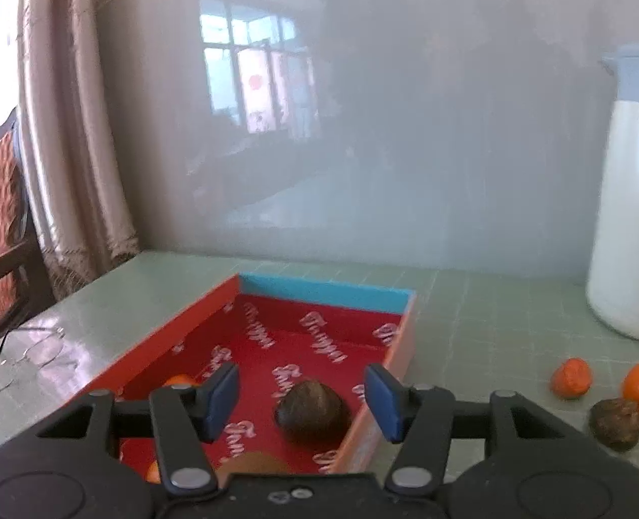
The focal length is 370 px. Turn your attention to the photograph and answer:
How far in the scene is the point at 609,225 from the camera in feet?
0.874

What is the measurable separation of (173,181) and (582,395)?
0.644 m

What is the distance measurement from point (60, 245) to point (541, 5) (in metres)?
0.822

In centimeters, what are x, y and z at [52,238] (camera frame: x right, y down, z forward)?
(-50.8, -4.9, 58.5)

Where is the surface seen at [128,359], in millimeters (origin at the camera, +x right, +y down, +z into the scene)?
(-133, 68, 231)

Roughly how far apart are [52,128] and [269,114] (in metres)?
0.415

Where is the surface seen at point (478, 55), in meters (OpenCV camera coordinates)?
(0.178, -0.228, 0.345)

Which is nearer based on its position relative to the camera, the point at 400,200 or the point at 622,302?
the point at 622,302

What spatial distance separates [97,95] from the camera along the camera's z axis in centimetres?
54.4

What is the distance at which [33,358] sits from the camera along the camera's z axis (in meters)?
0.326

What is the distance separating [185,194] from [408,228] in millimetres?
380

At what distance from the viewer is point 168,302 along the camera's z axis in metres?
0.430

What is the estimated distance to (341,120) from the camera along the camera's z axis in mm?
449

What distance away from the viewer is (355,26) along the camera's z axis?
0.393 metres

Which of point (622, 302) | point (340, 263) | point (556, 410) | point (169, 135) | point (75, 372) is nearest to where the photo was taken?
point (556, 410)

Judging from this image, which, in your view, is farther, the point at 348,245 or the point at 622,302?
the point at 348,245

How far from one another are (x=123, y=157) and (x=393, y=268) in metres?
0.559

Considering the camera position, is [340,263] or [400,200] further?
[340,263]

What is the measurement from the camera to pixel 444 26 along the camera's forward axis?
0.348 metres

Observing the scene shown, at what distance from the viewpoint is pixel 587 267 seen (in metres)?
0.363

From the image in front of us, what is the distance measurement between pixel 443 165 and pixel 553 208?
139 mm

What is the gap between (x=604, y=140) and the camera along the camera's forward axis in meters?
0.310

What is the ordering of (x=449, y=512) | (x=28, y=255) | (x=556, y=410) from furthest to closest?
(x=28, y=255) → (x=556, y=410) → (x=449, y=512)
